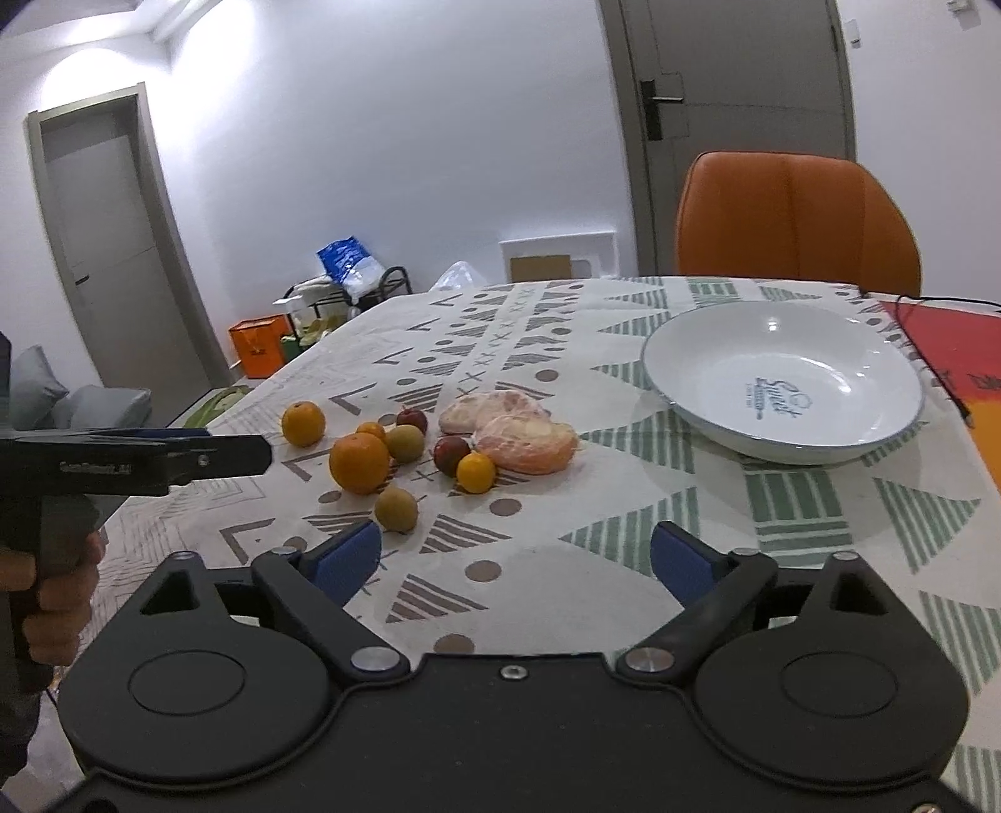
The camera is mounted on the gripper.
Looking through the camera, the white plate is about 31.1 centimetres away.
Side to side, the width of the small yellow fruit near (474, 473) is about 2.4 centimetres.
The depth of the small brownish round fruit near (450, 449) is 29.4 centimetres.
